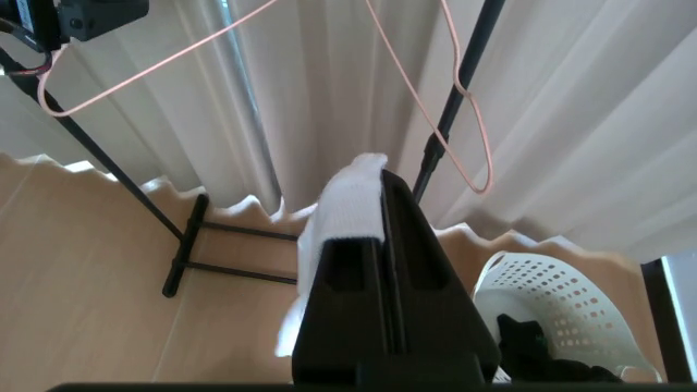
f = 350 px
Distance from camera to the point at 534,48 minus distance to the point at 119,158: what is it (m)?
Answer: -0.622 m
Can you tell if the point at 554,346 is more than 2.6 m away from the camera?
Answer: no
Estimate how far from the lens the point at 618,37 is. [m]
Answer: 0.599 m
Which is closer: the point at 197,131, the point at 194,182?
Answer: the point at 197,131
